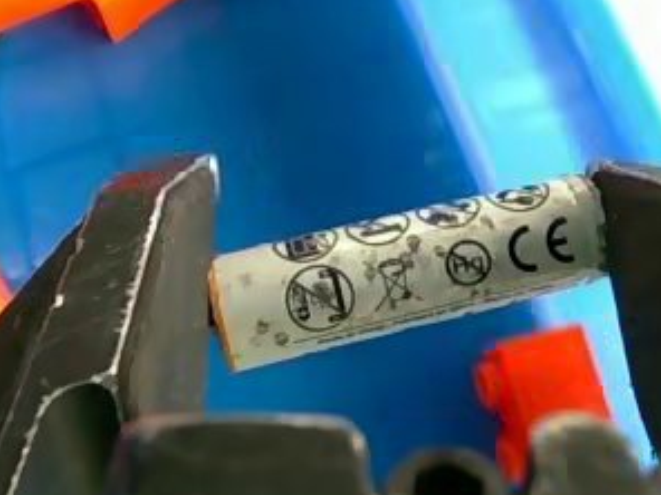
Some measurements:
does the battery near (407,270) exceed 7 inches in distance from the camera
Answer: No.
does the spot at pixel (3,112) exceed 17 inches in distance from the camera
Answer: No.
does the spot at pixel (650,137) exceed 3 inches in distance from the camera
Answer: Yes.
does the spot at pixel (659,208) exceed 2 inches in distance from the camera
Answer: Yes.
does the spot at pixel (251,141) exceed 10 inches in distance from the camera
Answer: No.
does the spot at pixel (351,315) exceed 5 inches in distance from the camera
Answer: No.
